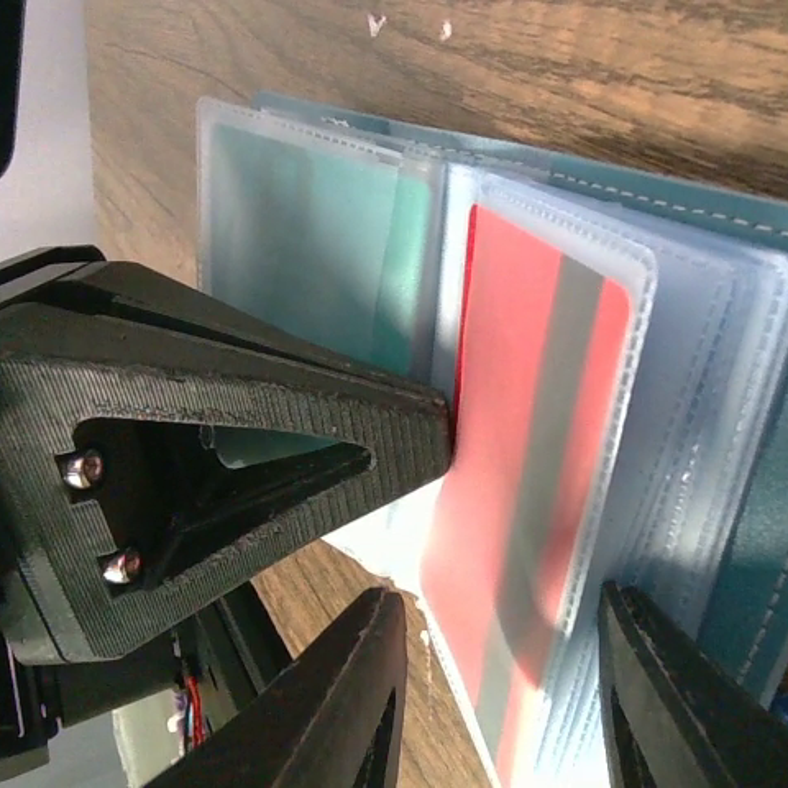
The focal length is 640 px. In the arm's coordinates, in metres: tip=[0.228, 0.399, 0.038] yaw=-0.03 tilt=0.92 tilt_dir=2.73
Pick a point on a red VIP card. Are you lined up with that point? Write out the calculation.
Red VIP card: at (547, 320)
Where the gripper would land, going straight down: (543, 608)
Gap right in the image ≈ 0.000 m
Gap up in the image ≈ 0.045 m
Image right, in the arm's axes = (cos(yaw), sin(yaw)) = (cos(-0.03), sin(-0.03)) = (1.000, -0.030)
Image up, in the arm's axes = (-sin(yaw), cos(yaw)) = (0.030, 1.000)
Move = gap right * image right + gap up * image up = 0.000 * (1.000, -0.030) + 0.045 * (0.030, 1.000) = (0.001, 0.045) m
Target = tip + move = (0.228, 0.399) + (0.001, 0.045) = (0.229, 0.444) m
Length of the move = sqrt(0.001^2 + 0.045^2) = 0.045 m
Lined up (within 0.02 m)? 0.045 >= 0.02, so no
